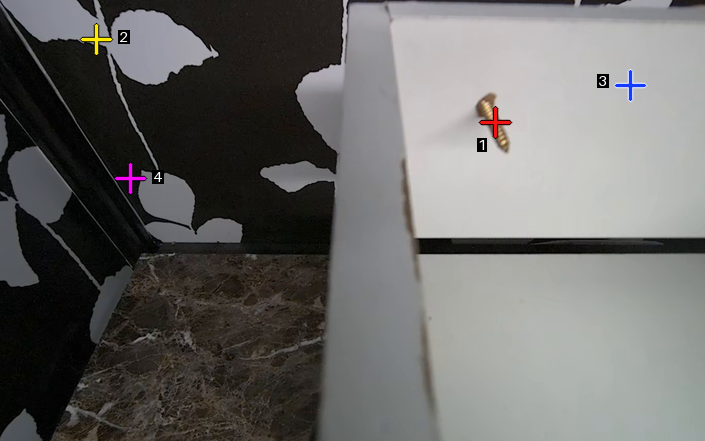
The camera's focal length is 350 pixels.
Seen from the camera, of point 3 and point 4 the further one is point 4.
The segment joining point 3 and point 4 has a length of 51 cm.
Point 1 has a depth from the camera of 10 cm.
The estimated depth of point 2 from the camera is 33 cm.
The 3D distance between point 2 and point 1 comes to 38 cm.
